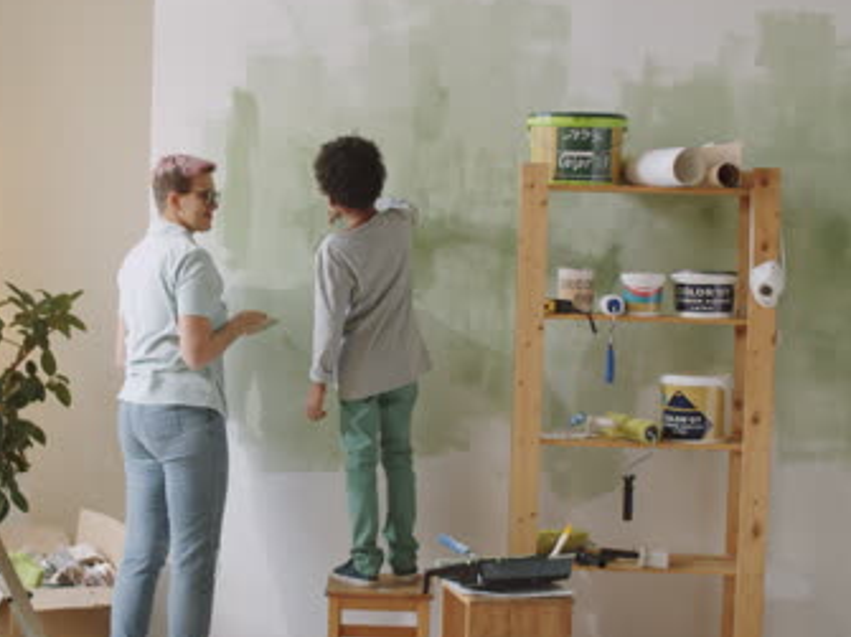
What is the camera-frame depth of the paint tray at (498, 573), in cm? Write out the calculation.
Edge pixels: (423, 579), (572, 571)
Real size parallel to the image plane ≈ 39.7 cm
Size in the image = √((572 − 423)² + (579 − 571)²) = 149 px
Focal length ≈ 1430 px
Distance = focal length × real size / size in the image = 1430 × 39.7 / 149 = 381.0 cm
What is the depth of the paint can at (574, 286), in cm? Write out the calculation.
Edge pixels: (583, 267), (583, 312)
Real size parallel to the image plane ≈ 12.5 cm
Size in the image = 312 − 267 = 45 px
Distance = focal length × real size / size in the image = 1430 × 12.5 / 45 = 397.2 cm
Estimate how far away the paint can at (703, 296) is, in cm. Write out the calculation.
Edge pixels: (672, 293), (735, 293)
Real size parallel to the image plane ≈ 17.7 cm
Size in the image = 735 − 672 = 63 px
Distance = focal length × real size / size in the image = 1430 × 17.7 / 63 = 401.8 cm
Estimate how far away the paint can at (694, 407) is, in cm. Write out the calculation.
Edge pixels: (659, 402), (729, 402)
Real size parallel to the image plane ≈ 19.3 cm
Size in the image = 729 − 659 = 70 px
Distance = focal length × real size / size in the image = 1430 × 19.3 / 70 = 394.3 cm
